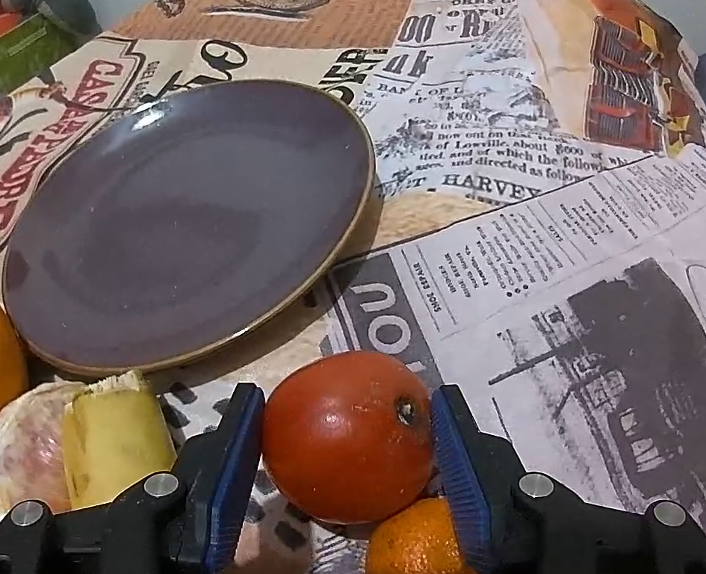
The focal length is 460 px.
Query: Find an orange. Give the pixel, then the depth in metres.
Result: (422, 566), 0.10 m
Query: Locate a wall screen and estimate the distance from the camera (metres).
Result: No wall screen in view, so I can't say.
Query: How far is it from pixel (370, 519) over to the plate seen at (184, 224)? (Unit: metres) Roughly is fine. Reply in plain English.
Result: Pixel (370, 519) and the plate seen at (184, 224) are 0.16 m apart.
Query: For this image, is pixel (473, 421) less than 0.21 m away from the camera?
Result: Yes.
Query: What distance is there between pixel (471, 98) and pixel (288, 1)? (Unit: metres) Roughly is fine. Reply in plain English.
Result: From pixel (471, 98) to pixel (288, 1) it is 0.29 m.
